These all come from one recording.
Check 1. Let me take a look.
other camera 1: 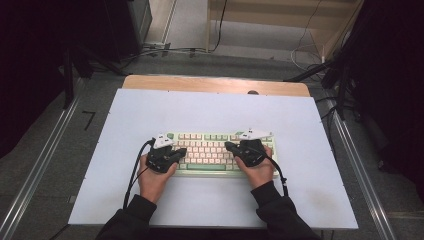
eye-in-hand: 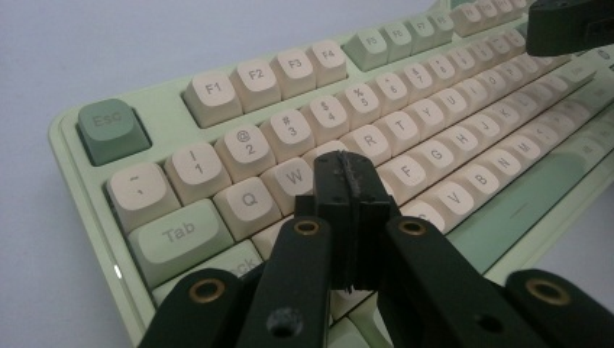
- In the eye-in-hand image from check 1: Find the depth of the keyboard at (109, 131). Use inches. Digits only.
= 4.0
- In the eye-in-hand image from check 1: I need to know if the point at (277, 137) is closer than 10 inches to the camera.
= yes
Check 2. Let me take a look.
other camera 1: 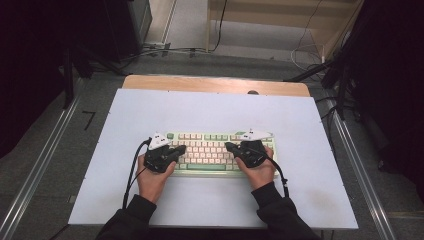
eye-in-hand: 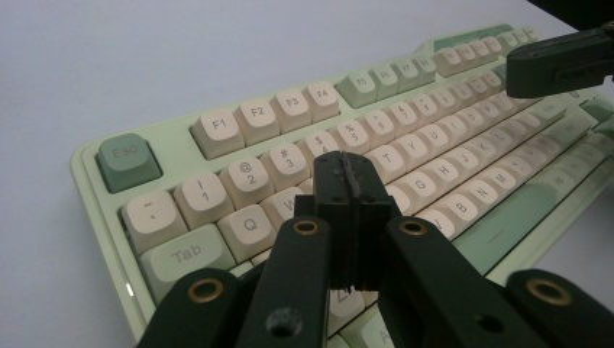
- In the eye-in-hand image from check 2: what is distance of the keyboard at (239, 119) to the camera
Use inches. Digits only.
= 5.6
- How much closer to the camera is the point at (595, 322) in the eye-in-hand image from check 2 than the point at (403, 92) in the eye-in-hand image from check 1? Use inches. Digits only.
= 3.8
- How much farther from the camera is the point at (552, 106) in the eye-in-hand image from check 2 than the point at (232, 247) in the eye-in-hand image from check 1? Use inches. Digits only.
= 4.8
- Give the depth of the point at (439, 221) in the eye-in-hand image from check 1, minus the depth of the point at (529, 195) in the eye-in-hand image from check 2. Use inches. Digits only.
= -1.8
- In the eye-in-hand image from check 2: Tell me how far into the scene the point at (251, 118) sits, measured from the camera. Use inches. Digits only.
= 5.5
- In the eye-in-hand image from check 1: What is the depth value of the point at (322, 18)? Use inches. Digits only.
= 9.1
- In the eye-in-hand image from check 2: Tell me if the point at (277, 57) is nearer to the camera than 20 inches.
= yes
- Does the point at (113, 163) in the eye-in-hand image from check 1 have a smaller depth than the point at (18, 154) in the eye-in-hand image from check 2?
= yes
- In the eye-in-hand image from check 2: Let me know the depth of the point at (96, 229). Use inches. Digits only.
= 4.3
